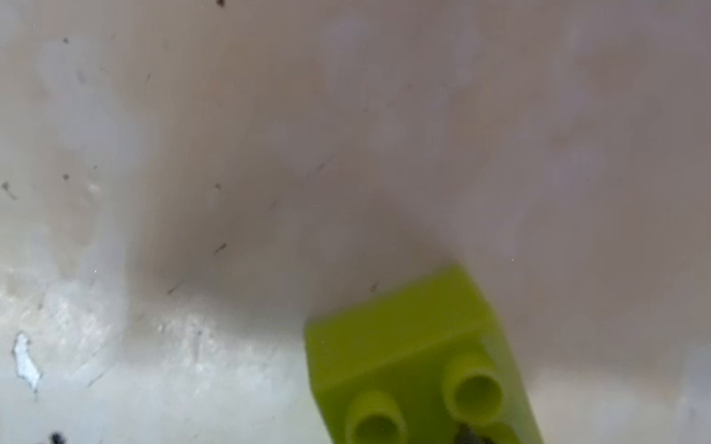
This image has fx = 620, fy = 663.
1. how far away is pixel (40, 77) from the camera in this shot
3.9 in
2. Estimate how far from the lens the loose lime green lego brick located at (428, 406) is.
4.3 in
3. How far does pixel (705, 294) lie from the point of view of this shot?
5.1 in
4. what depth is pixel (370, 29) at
4.1 in
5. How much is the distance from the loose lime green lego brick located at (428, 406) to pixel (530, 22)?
2.4 in
